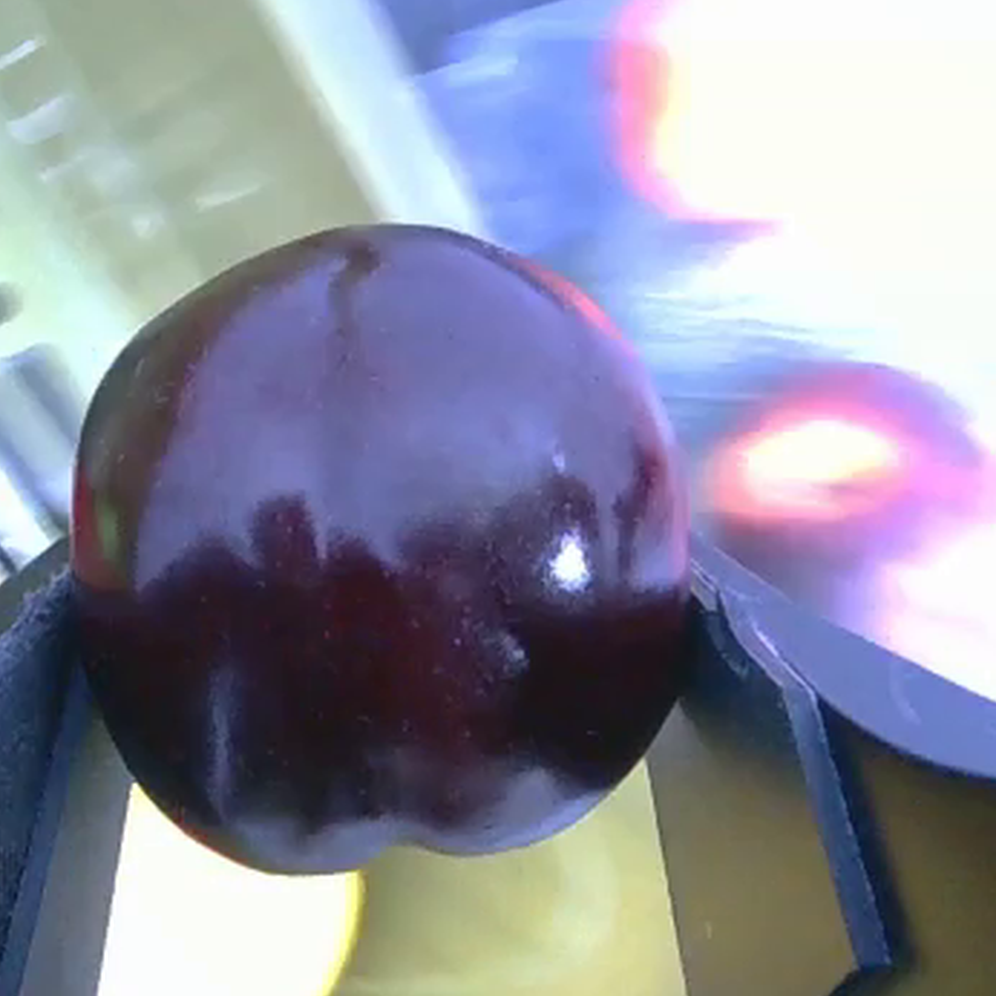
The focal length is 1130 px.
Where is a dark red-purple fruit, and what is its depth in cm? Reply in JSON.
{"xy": [381, 516], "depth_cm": 9.2}
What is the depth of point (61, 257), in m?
0.30
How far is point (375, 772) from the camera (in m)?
0.10
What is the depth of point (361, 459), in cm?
9.3
